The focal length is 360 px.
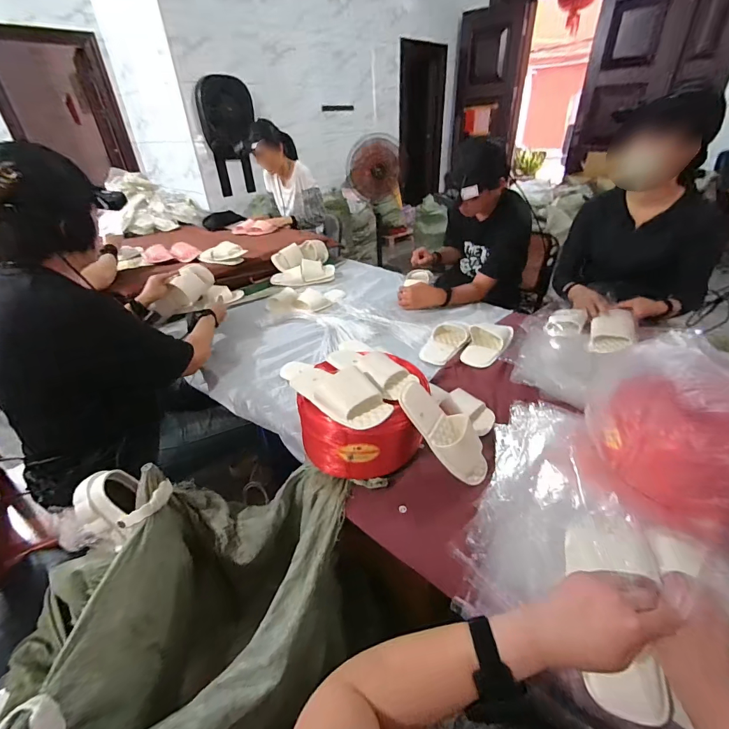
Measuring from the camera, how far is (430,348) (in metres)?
1.142

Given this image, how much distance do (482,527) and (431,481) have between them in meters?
0.125

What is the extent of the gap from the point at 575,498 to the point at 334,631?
1.917 ft

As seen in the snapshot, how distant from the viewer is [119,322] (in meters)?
0.943

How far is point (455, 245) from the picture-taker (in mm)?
1894

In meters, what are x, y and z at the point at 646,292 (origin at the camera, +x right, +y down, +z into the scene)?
(1.036, -0.266, 1.332)

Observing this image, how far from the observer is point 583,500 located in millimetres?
575

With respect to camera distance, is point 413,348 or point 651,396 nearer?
point 651,396

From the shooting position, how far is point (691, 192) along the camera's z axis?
1239 mm

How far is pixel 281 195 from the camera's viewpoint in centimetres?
245.1

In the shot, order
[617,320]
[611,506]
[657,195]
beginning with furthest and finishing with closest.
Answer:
[657,195] > [617,320] > [611,506]

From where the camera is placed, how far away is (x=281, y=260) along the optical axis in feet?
5.751

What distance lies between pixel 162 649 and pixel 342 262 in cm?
160.8

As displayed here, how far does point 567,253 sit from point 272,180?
1854 millimetres

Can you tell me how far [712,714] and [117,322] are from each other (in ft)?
4.056

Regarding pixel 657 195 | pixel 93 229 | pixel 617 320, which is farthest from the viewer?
pixel 657 195

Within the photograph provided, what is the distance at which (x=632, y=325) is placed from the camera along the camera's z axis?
1033 mm

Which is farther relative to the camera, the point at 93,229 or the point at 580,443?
the point at 93,229

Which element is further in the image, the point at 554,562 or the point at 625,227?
the point at 625,227

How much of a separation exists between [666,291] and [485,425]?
3.303 feet

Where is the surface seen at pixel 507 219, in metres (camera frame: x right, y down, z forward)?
(0.646, -0.655, 1.638)

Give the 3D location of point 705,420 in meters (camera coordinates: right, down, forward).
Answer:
(0.540, 0.089, 0.575)

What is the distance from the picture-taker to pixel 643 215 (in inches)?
49.63
